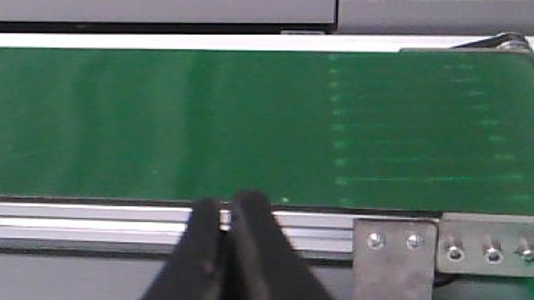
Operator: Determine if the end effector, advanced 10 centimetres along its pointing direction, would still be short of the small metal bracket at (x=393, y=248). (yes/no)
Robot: Yes
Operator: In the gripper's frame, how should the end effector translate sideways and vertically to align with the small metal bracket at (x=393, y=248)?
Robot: 6.7 centimetres right; 10.6 centimetres down
